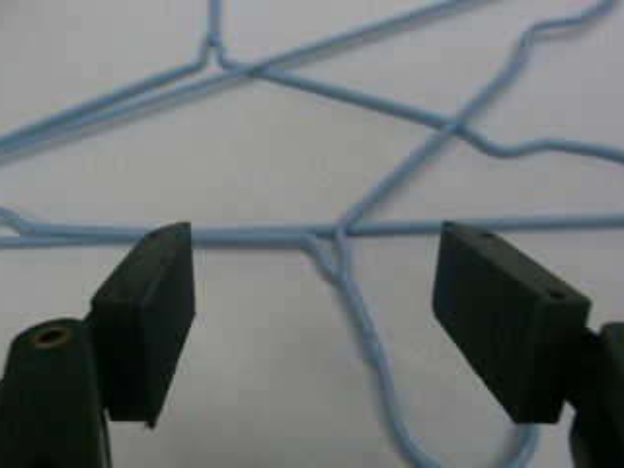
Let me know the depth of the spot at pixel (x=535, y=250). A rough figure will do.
The spot at pixel (x=535, y=250) sits about 18 centimetres away.
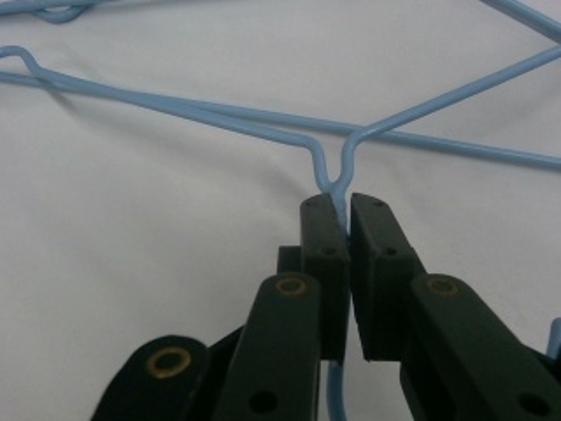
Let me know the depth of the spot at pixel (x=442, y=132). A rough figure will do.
The spot at pixel (x=442, y=132) sits about 16 centimetres away.
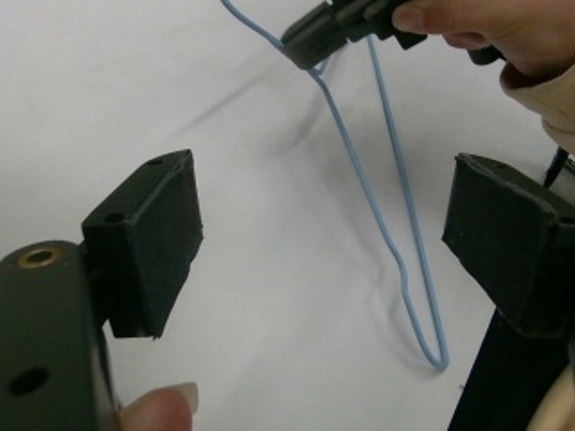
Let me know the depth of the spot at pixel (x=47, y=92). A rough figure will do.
The spot at pixel (x=47, y=92) sits about 29 centimetres away.
